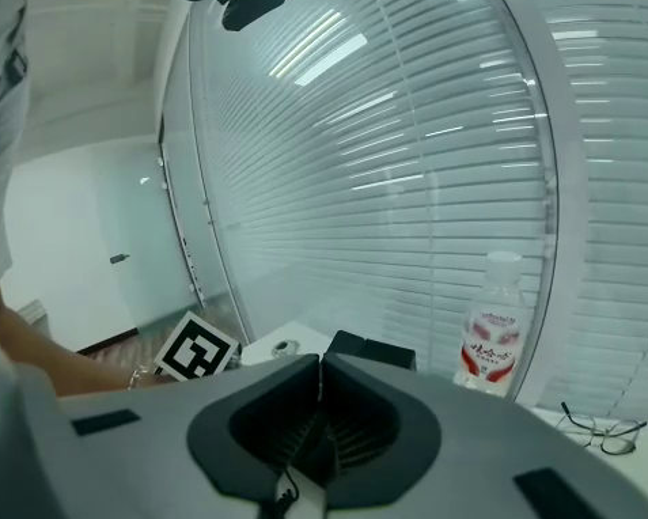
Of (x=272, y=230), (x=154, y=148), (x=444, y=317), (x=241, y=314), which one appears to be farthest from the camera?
(x=154, y=148)

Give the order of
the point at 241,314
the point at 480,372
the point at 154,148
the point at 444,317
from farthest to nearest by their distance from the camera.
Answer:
1. the point at 154,148
2. the point at 241,314
3. the point at 444,317
4. the point at 480,372

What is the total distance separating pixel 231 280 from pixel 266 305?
0.31m

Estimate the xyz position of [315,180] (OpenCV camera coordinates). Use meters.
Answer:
(-0.017, -0.158, 0.391)

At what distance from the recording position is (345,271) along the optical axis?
1.355 ft

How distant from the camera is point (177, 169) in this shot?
1.22 metres

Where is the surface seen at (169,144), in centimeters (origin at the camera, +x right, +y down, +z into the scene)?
(-126.0, -92.9, 131.2)

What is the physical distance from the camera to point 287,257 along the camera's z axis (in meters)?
0.54

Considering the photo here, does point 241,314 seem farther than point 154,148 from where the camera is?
No

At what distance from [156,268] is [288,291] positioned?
246.7 centimetres

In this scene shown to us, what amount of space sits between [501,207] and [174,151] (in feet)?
5.83

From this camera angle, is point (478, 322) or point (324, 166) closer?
point (478, 322)

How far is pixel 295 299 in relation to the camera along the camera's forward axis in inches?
22.90

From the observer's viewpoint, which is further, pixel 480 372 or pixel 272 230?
pixel 272 230

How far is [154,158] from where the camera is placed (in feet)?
6.46

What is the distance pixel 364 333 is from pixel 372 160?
34.3 cm

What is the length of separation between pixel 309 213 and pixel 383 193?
0.596 ft

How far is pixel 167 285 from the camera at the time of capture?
222.2 cm

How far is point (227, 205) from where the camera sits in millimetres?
719

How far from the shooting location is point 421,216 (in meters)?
0.27

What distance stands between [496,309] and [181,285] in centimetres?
298.5

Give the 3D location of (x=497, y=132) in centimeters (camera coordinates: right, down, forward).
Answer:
(19.9, -14.6, 16.9)

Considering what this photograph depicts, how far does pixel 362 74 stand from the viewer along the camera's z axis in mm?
253
